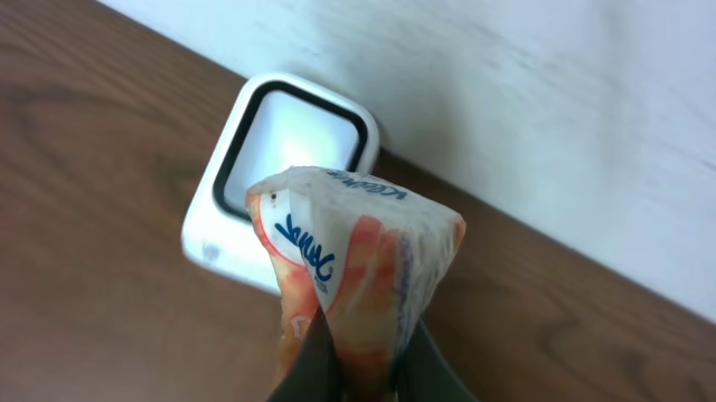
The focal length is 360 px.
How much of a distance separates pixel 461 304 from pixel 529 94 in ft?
0.565

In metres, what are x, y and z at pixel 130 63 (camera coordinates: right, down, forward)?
(-0.177, -0.108, 0.283)

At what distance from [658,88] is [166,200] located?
0.306 metres

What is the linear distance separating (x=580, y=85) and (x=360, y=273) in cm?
19.6

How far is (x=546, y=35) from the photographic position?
0.599 feet

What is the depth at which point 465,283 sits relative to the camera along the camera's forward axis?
0.307 metres

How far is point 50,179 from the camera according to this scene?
0.790 ft

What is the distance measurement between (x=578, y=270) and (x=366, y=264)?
35.5 centimetres

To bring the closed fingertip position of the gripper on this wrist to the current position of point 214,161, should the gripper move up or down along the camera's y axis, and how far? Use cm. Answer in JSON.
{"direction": "up", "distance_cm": 5.6}

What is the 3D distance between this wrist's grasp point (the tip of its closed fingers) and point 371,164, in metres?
0.142

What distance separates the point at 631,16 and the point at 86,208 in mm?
327

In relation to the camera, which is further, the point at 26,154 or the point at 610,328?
the point at 610,328

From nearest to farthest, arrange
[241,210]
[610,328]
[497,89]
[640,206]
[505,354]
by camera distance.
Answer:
[241,210] < [497,89] < [640,206] < [505,354] < [610,328]

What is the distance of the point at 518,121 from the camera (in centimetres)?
23.9

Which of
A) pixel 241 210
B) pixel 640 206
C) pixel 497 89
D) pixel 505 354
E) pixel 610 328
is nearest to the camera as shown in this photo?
pixel 241 210

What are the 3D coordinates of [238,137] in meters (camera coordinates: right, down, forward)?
(-0.065, -0.035, 0.203)

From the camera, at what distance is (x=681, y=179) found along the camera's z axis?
23.1cm

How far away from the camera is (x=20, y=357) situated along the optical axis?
0.207 meters

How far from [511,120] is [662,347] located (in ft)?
0.970

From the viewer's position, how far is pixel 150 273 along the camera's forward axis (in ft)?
0.788

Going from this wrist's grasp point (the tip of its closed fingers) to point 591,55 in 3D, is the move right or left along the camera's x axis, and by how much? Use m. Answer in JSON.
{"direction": "right", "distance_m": 0.121}

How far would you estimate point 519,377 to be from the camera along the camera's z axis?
0.293 metres

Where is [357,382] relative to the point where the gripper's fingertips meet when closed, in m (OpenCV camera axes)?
(0.001, 0.002, -0.023)

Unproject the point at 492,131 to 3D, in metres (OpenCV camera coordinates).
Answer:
(0.097, -0.048, 0.256)

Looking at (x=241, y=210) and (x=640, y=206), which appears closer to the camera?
(x=241, y=210)

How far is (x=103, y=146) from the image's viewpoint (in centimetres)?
25.7

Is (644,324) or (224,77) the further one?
(644,324)
